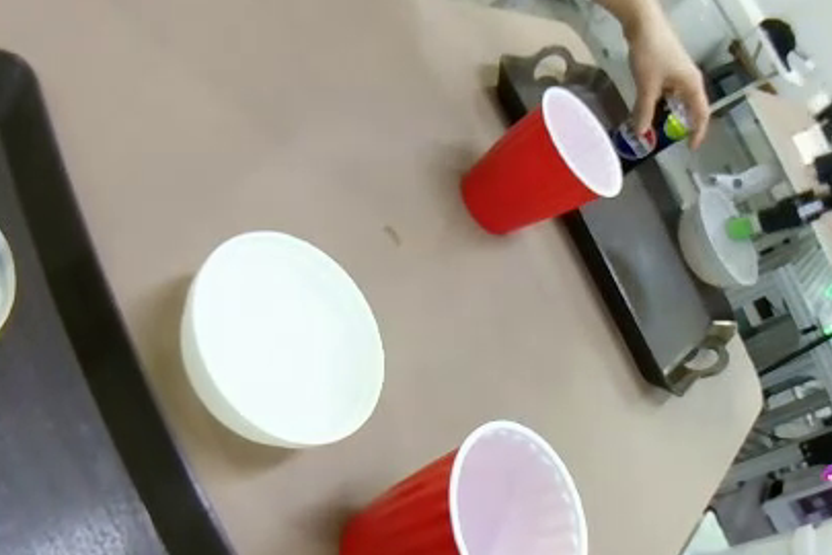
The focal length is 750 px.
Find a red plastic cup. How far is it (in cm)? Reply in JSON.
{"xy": [446, 553], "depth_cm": 32.2}
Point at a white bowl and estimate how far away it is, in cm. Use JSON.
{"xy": [282, 346], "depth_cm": 34.8}
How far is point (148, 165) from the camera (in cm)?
37.9
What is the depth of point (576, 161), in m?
0.551
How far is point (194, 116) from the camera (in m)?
0.416
